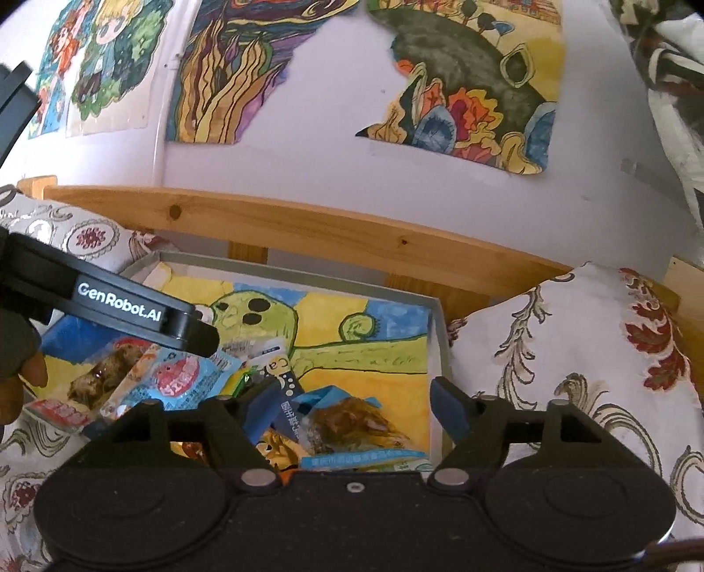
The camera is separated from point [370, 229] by 0.335 m.
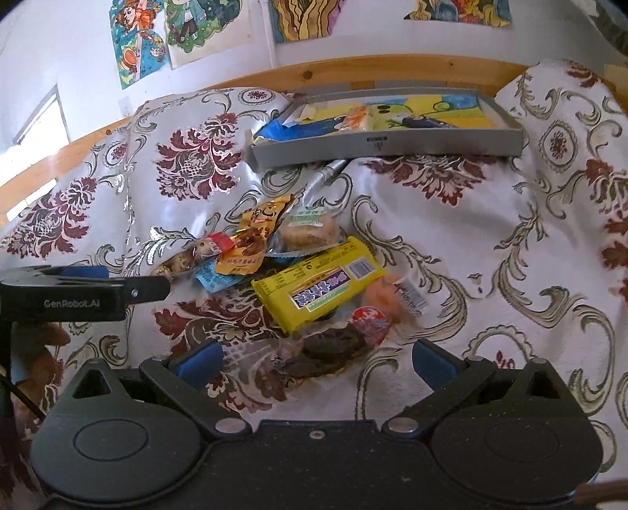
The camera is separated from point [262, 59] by 0.544 m.
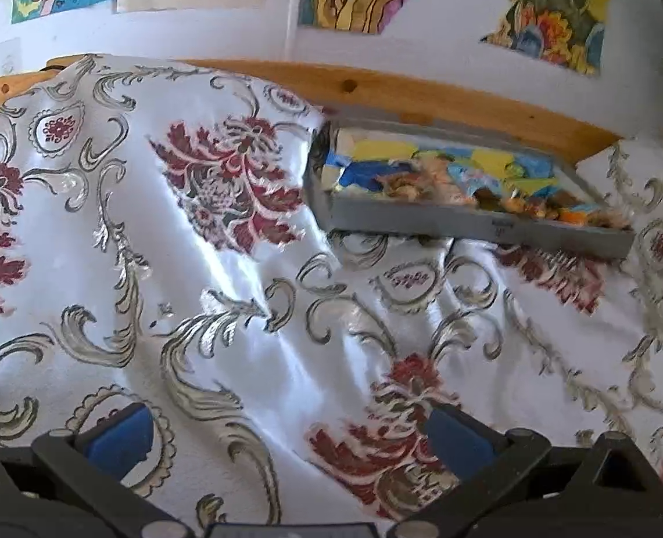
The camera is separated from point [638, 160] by 0.483 m.
